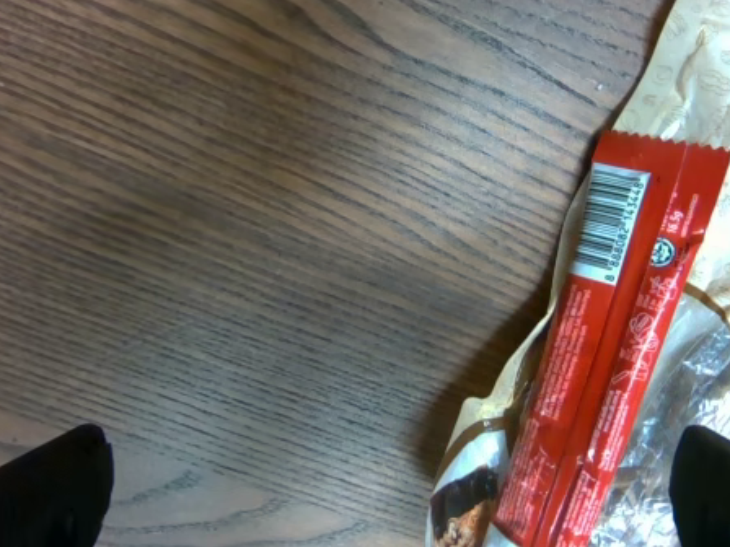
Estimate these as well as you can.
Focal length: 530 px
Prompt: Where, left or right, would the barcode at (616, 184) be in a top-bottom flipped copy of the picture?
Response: right

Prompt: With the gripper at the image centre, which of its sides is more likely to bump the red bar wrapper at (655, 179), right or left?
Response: right

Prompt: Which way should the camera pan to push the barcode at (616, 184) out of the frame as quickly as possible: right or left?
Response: left

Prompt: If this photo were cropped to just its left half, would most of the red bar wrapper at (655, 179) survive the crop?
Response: no

